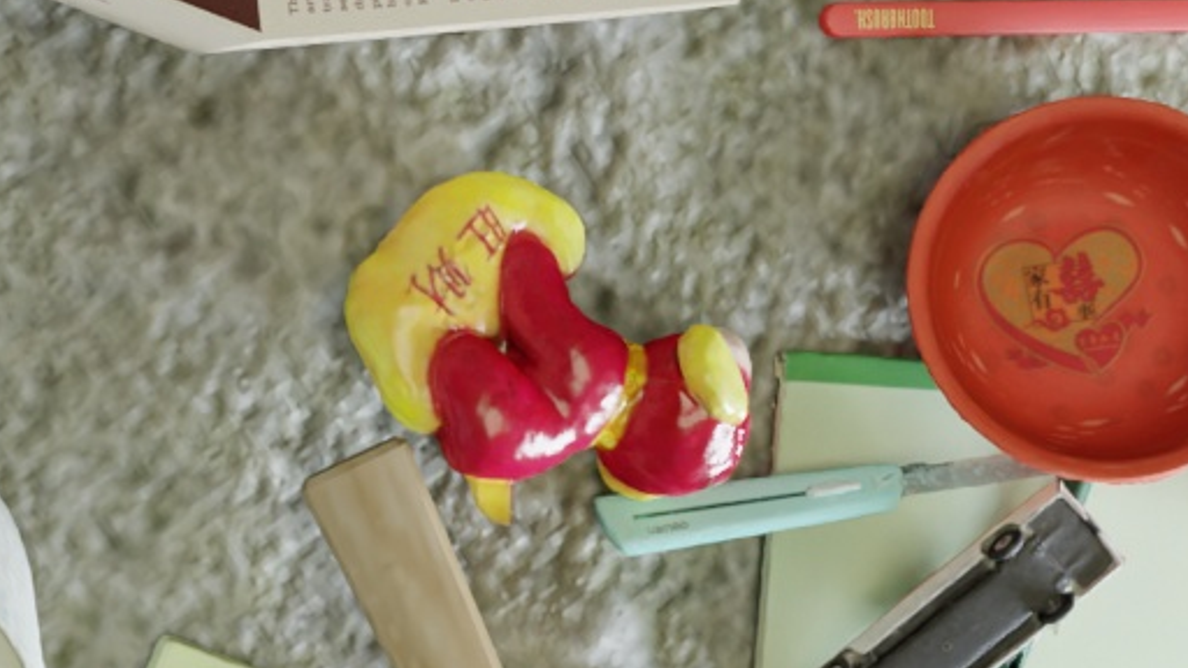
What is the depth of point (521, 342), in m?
0.62
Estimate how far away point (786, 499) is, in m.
0.70
